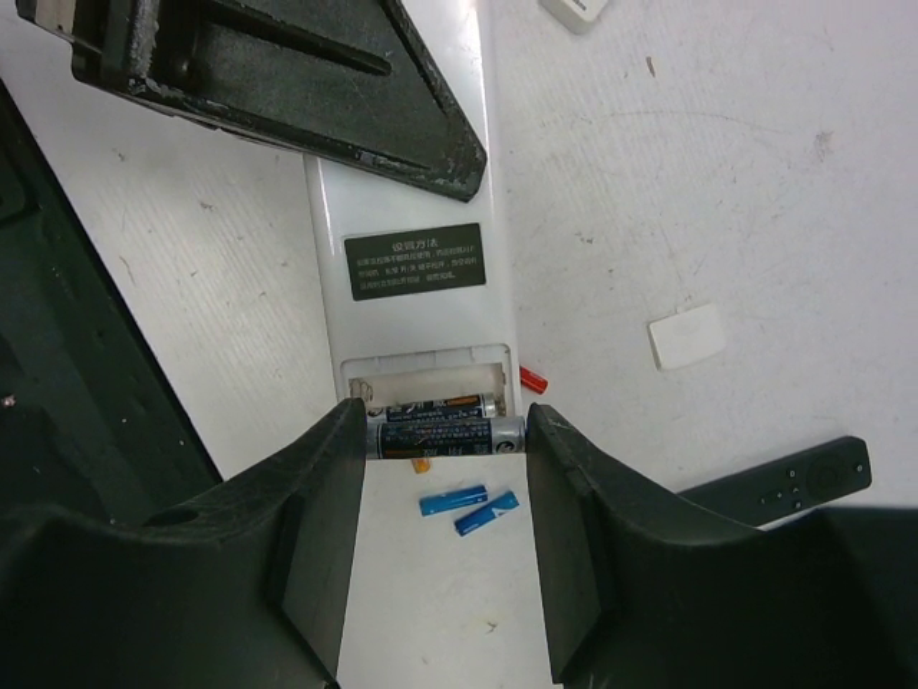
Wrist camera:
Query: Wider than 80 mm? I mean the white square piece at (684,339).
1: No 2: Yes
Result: 1
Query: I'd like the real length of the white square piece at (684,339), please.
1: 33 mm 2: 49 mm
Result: 2
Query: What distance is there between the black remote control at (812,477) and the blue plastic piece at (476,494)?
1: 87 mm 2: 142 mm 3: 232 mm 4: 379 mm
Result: 3
